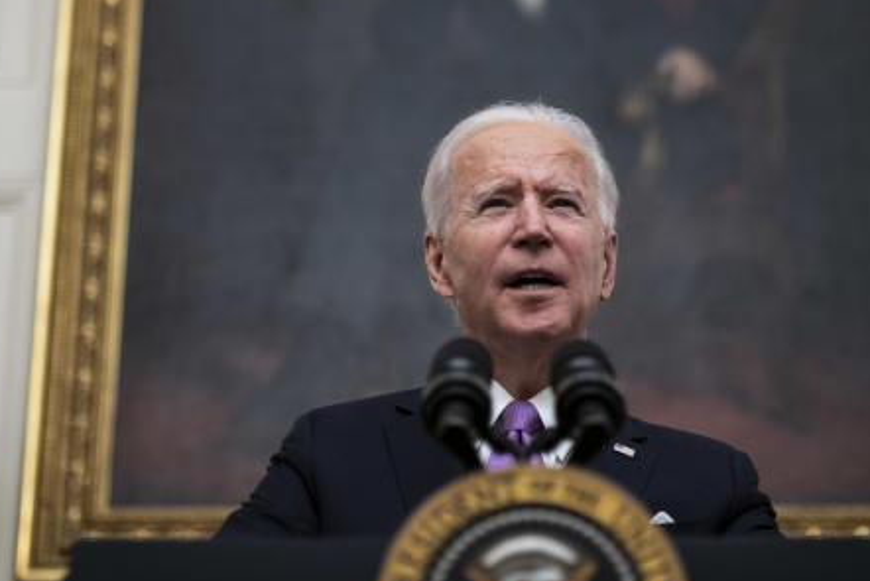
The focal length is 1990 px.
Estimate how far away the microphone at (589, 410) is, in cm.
175.3
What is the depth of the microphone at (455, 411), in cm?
176.5
